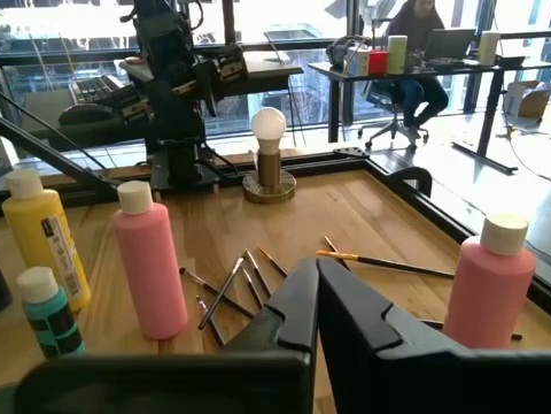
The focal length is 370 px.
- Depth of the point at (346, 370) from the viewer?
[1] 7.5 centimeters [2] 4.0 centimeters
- [1]
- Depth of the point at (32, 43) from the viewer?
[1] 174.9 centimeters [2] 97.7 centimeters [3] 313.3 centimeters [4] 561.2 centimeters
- [3]
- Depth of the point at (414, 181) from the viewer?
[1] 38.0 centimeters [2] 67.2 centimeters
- [2]
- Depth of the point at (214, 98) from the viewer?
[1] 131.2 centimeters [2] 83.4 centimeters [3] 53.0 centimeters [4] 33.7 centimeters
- [3]
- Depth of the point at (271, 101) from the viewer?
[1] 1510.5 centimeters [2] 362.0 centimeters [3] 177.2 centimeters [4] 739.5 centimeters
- [2]
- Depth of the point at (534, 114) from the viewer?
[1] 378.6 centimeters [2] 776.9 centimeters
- [1]
